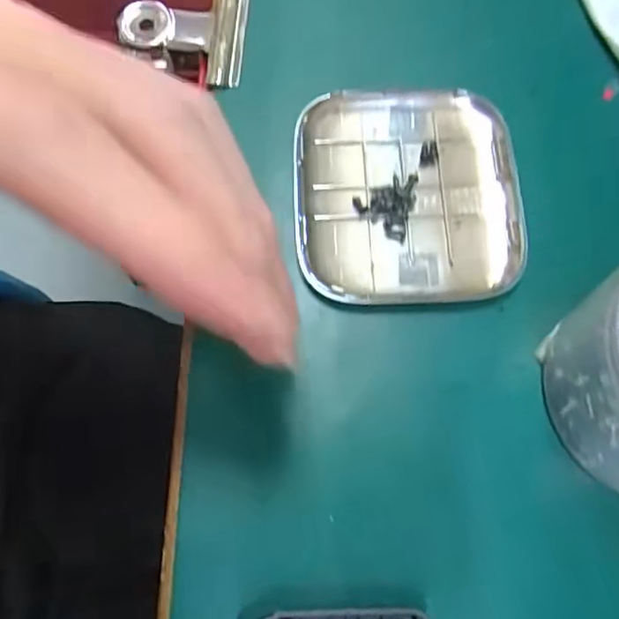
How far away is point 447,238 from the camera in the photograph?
0.183m

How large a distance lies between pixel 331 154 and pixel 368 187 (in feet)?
0.053

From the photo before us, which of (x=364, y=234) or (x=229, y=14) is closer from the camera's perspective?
(x=364, y=234)

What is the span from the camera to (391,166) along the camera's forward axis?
0.189 meters

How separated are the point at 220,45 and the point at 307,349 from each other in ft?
0.368

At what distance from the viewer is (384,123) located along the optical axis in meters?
0.192

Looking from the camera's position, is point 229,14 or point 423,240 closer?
point 423,240

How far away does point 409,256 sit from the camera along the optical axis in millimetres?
182

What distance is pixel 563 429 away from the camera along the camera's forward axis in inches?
6.37

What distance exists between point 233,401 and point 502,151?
0.384 feet

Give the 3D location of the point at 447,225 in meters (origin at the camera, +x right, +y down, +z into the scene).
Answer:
(0.043, -0.026, 0.184)

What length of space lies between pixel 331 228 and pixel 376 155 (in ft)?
0.098

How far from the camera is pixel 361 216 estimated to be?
18.4 centimetres

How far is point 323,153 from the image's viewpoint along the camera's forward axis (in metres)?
0.189

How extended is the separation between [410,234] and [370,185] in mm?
21

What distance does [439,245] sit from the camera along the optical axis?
18.2 centimetres

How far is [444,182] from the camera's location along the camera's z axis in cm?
18.9

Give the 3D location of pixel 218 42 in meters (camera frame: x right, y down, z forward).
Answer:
(-0.032, -0.093, 0.203)

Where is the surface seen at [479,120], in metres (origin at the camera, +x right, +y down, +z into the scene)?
(0.055, -0.062, 0.190)
